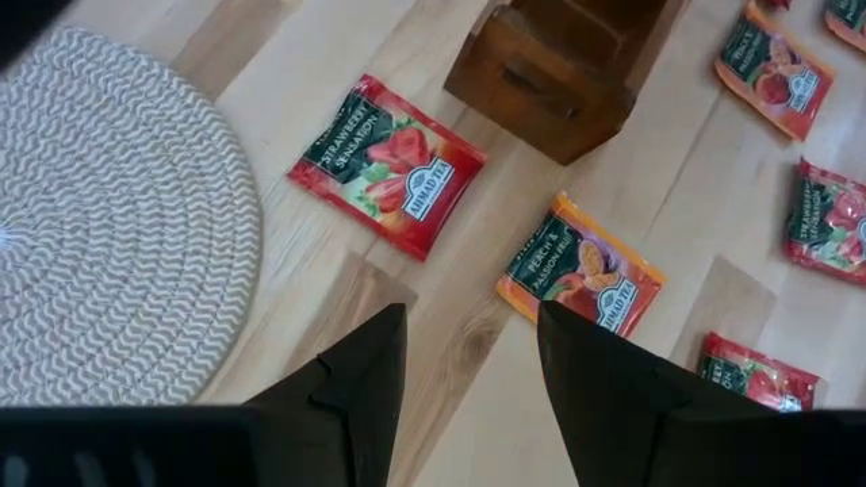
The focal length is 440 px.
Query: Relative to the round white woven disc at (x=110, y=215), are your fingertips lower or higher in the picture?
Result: Lower.
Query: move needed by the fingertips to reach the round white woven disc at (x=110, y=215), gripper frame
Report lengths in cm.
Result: 15 cm to the left, 1 cm up, 8 cm forward.
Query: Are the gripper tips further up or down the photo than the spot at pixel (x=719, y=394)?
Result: Up.
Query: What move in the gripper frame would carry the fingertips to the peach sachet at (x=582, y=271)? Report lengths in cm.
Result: 7 cm to the right, 3 cm down, 11 cm forward.
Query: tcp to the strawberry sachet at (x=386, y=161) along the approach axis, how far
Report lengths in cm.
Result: About 12 cm.
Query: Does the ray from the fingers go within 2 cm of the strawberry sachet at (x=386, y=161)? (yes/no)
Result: No.
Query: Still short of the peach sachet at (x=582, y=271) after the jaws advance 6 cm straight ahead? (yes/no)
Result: Yes.
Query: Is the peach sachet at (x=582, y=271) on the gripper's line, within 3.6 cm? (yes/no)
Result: No.
